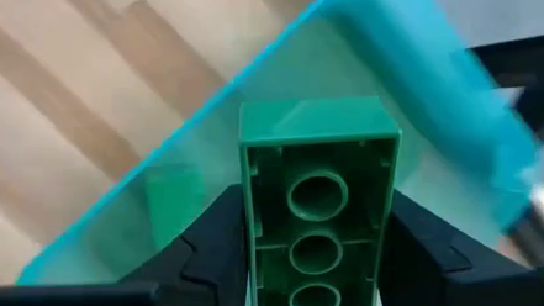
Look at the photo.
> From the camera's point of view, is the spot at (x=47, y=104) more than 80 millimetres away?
yes
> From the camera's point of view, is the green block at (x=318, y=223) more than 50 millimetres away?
yes
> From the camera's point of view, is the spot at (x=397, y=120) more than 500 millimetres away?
no
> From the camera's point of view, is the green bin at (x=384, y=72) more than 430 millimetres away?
no
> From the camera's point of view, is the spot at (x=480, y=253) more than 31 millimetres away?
yes
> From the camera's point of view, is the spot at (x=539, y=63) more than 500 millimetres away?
no
